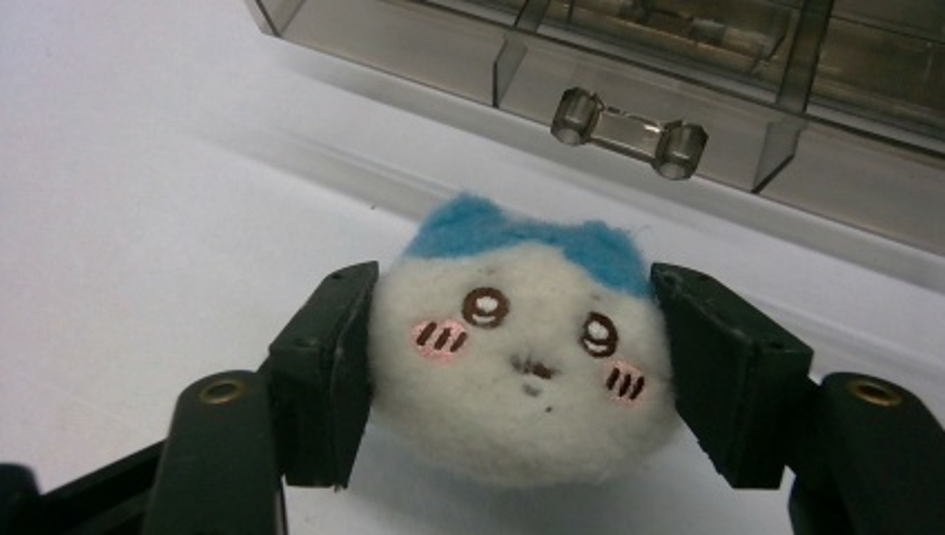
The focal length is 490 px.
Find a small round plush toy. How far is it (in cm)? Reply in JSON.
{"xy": [520, 357], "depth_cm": 8.1}
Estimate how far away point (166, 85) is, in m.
0.184
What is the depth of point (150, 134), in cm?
17.5
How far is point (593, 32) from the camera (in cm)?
18.1
